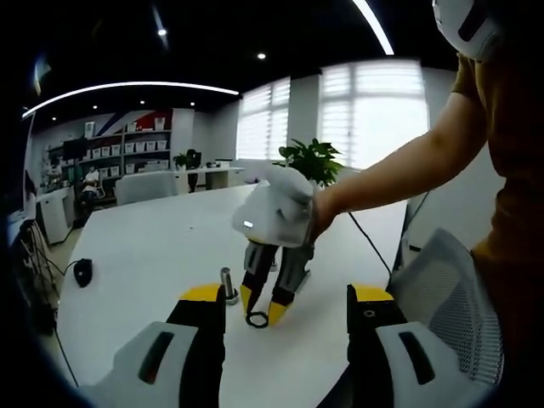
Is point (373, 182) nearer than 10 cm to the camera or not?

No.

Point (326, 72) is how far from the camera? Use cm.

229.4 cm from the camera.

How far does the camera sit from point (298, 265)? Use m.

Its depth is about 0.199 m.

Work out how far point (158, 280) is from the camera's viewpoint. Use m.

Estimated at 0.292 m.

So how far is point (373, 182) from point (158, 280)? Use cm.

Somewhere around 42.8 cm.

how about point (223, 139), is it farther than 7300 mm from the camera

No.

